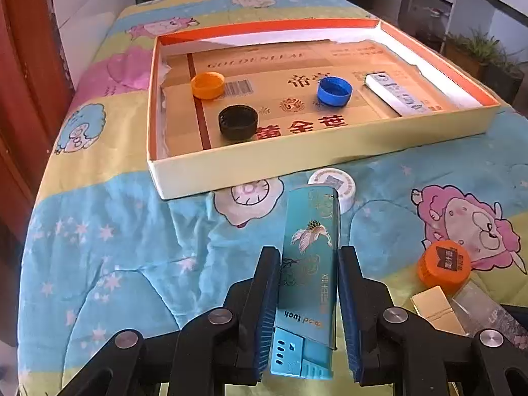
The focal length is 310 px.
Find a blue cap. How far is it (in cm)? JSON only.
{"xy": [334, 91], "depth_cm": 28.5}
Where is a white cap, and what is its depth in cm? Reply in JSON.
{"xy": [348, 187], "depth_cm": 19.2}
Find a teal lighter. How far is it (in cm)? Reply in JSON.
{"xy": [303, 347], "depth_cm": 10.0}
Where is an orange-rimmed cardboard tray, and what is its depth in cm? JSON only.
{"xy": [272, 65], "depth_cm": 32.3}
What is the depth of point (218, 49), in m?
0.35
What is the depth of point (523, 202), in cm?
21.2
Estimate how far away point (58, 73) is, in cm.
24.4
